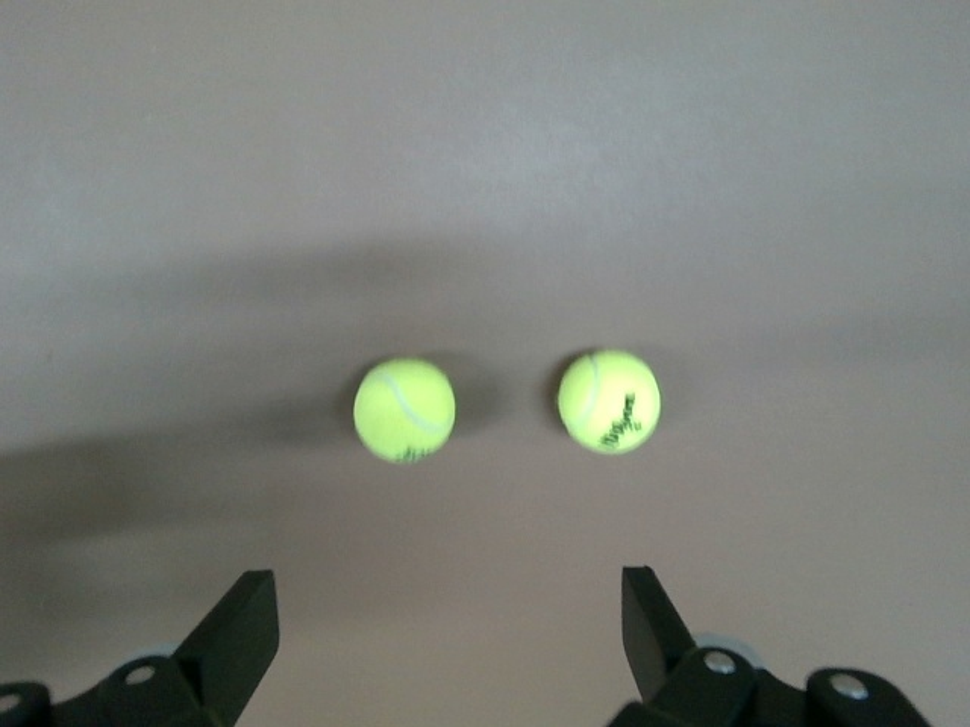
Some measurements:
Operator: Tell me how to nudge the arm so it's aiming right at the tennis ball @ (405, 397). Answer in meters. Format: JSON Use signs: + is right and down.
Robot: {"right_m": -0.039, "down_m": -0.017}
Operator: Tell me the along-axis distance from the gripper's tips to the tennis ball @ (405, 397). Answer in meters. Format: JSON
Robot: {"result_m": 0.205}
